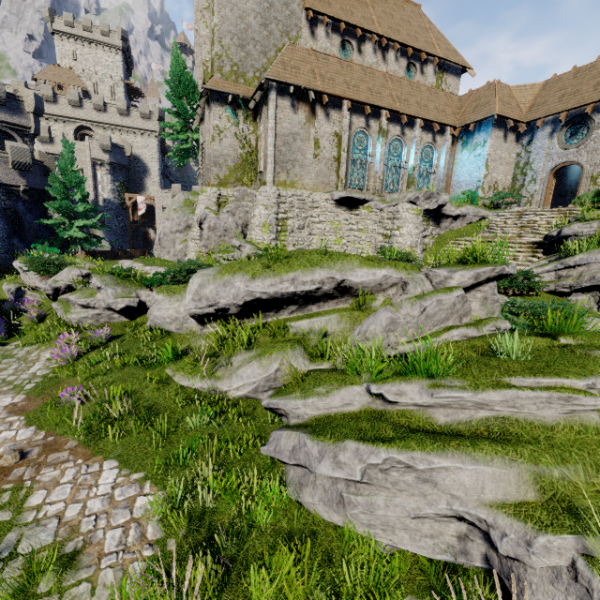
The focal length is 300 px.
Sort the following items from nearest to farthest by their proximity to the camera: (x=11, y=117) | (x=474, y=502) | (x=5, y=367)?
1. (x=474, y=502)
2. (x=5, y=367)
3. (x=11, y=117)

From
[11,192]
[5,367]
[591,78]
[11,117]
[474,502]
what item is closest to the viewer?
[474,502]

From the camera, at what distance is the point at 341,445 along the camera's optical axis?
409 centimetres

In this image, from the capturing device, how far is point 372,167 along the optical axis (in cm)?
2111

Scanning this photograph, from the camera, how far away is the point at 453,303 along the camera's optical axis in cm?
639

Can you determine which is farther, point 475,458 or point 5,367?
point 5,367

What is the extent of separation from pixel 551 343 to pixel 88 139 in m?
54.4

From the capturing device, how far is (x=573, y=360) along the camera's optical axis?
4.61m

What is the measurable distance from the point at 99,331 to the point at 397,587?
35.4 feet

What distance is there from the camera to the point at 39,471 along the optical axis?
547 centimetres

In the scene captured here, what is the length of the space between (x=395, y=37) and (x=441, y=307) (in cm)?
2597

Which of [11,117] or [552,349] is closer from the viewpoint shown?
[552,349]

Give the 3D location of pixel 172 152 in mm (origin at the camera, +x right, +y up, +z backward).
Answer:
(-12319, 14320, -29094)

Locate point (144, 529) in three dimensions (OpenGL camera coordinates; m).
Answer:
(-2.34, -3.46, -4.53)

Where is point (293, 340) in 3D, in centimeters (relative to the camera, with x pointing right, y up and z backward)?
(-16, -110, -809)

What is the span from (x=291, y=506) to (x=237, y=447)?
1.79 metres

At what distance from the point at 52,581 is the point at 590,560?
5980 millimetres

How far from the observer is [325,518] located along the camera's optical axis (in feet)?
15.4

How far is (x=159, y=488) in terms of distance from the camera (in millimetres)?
5227

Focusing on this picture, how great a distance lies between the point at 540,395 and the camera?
3.84 meters

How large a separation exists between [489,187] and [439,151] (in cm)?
463

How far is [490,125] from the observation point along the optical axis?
20.8 m
